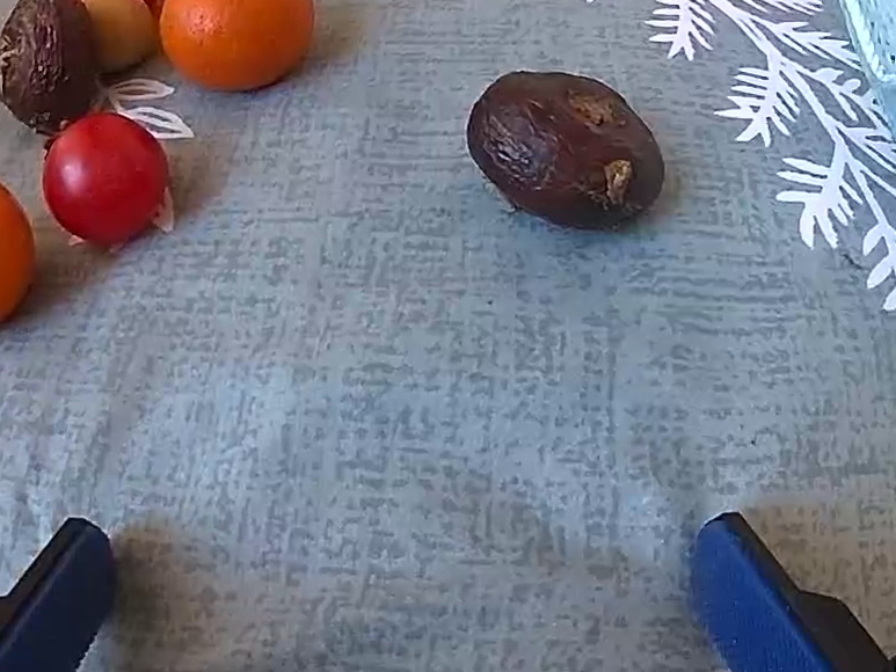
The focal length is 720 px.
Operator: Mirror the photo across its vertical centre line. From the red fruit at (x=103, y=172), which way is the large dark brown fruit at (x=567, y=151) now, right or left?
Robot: left
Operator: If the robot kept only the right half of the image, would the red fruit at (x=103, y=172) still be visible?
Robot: no
